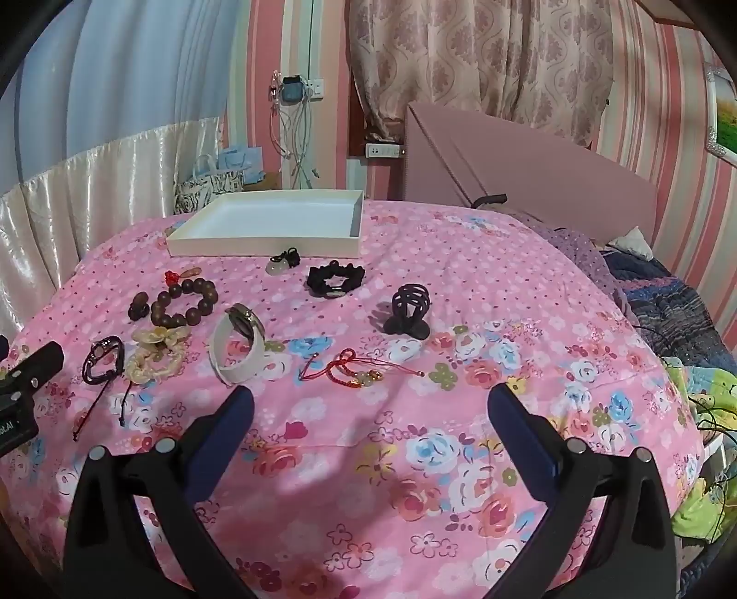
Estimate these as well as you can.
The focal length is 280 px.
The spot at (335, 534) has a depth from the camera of 13.2 centimetres.
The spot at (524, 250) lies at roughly 46.3 centimetres from the camera.
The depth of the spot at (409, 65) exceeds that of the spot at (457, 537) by 72.0 centimetres.
